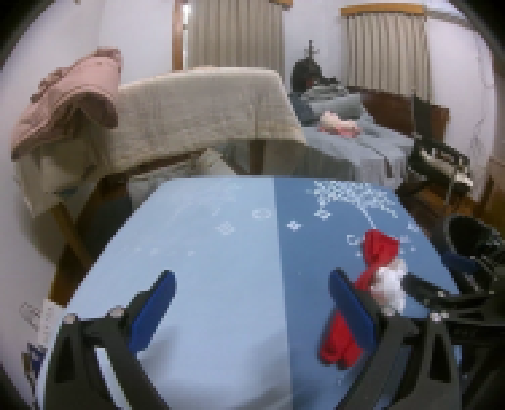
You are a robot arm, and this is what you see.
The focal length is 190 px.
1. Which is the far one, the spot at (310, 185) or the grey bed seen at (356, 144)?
the grey bed seen at (356, 144)
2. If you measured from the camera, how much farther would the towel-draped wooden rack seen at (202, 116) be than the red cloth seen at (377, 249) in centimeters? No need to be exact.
31 cm
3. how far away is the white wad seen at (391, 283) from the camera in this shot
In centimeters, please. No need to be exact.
15 cm
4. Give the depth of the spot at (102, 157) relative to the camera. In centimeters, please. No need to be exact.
45 cm
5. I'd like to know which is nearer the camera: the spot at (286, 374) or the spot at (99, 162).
the spot at (286, 374)
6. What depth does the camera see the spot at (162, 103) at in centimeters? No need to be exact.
46 cm
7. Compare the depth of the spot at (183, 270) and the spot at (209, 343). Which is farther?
the spot at (183, 270)
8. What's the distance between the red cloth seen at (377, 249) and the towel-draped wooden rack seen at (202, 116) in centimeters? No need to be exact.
58 cm
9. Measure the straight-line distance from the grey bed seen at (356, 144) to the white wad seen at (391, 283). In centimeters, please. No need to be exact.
99 cm
